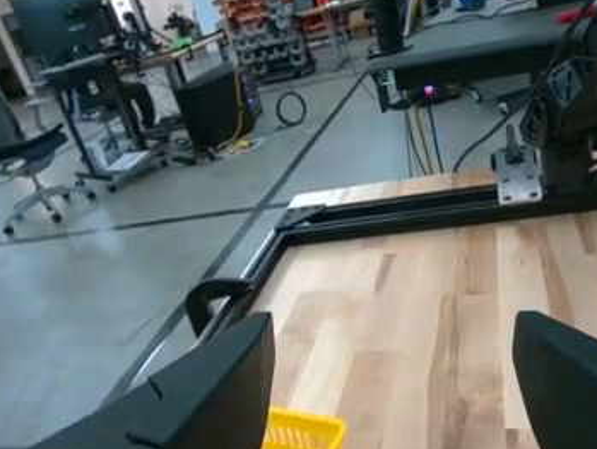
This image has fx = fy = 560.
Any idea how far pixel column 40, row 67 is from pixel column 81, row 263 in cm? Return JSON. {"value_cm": 149}
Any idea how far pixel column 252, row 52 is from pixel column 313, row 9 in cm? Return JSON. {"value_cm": 73}
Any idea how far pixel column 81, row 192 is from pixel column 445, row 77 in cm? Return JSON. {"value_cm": 387}
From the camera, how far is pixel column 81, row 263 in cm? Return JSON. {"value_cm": 323}
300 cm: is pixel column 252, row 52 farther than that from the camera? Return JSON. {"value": true}
